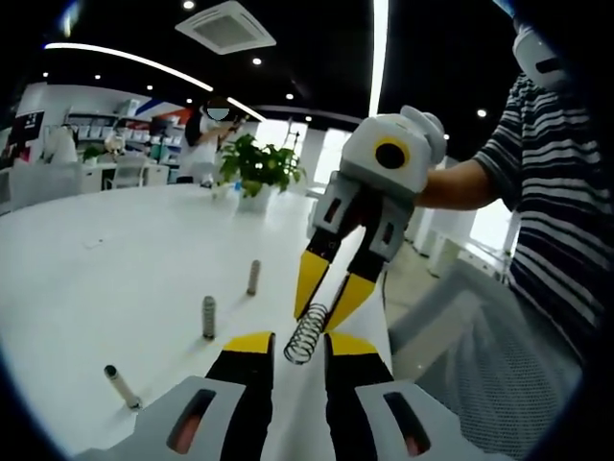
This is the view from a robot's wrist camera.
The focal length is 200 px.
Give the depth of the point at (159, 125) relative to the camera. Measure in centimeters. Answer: 277.9 cm
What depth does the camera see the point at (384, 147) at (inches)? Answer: 5.2 in
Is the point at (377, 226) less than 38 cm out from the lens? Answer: yes
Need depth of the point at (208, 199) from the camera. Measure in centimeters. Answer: 89.9 cm
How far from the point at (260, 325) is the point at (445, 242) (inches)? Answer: 144.0 in
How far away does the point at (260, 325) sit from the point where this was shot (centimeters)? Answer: 25.0 cm
